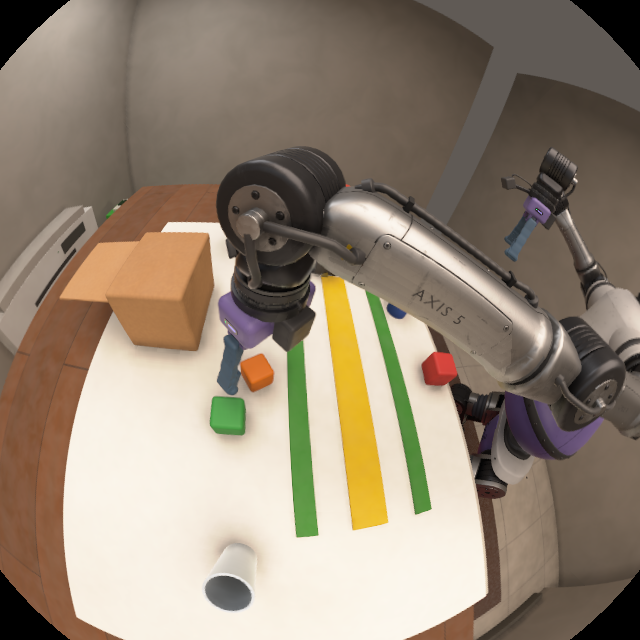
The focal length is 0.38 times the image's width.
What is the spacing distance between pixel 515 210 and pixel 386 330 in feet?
7.493

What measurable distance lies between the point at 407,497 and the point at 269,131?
94.03 inches

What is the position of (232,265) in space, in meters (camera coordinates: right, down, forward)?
(-0.196, -0.122, 0.517)

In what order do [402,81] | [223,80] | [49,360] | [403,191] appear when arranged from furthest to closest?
1. [403,191]
2. [402,81]
3. [223,80]
4. [49,360]

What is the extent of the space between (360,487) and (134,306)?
40.5 centimetres

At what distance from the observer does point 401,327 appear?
0.507 meters

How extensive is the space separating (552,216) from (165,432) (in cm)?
76.7

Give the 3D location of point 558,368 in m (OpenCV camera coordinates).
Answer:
(0.185, 0.038, 0.122)

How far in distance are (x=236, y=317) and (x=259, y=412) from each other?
20.2cm

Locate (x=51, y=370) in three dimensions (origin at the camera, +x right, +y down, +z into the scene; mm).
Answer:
(-539, 101, 268)

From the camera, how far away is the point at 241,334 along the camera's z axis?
19.3 centimetres

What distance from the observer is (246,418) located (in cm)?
32.4

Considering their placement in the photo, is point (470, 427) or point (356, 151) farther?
point (356, 151)

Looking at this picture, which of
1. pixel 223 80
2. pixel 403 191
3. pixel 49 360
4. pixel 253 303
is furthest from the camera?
pixel 403 191

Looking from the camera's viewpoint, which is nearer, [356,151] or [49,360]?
[49,360]

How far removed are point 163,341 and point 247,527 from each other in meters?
0.302

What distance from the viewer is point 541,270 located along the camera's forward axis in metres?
1.408

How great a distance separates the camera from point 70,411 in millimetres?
247

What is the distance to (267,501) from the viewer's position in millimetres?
255

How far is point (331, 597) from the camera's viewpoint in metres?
0.172

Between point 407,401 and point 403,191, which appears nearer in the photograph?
point 407,401

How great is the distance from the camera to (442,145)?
175.4 centimetres

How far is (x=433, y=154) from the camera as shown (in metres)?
1.841
